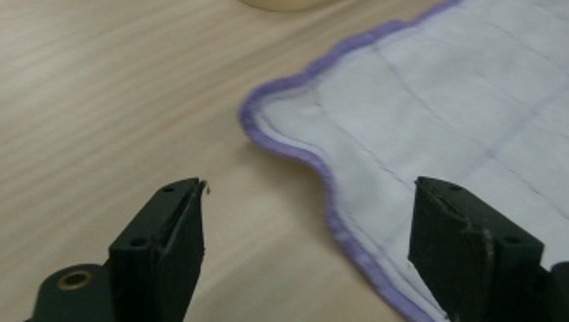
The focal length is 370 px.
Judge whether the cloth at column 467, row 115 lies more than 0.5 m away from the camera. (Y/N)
N
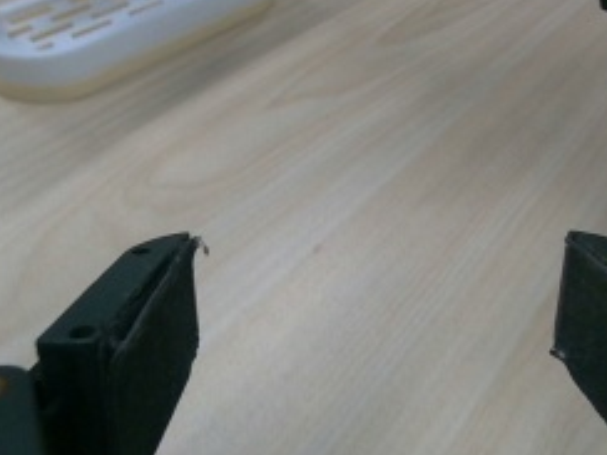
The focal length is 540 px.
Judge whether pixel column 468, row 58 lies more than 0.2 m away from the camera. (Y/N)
Y
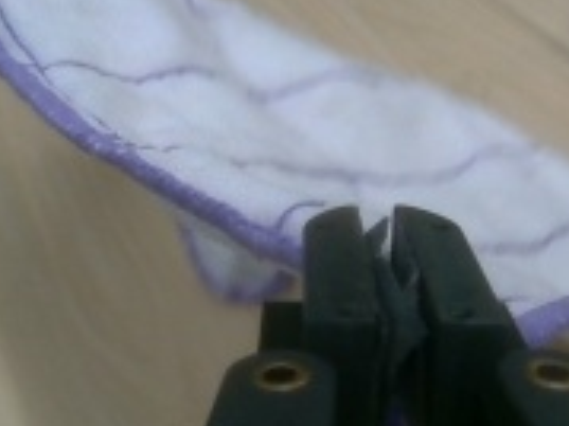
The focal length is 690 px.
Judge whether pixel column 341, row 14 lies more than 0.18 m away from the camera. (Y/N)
Y
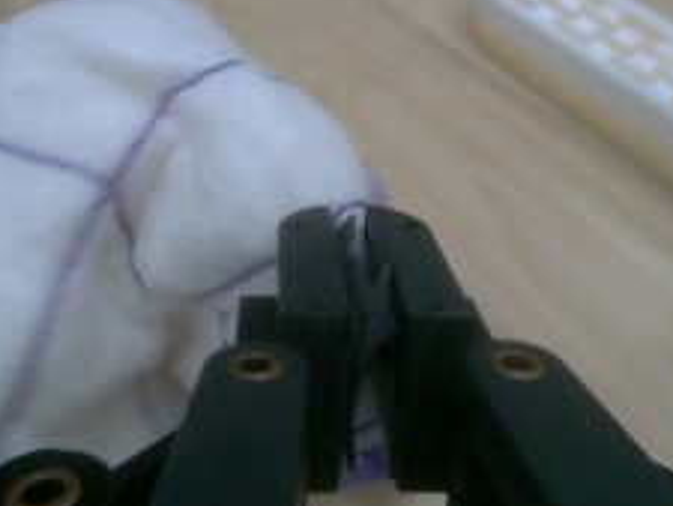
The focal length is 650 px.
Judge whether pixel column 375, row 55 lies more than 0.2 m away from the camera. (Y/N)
Y
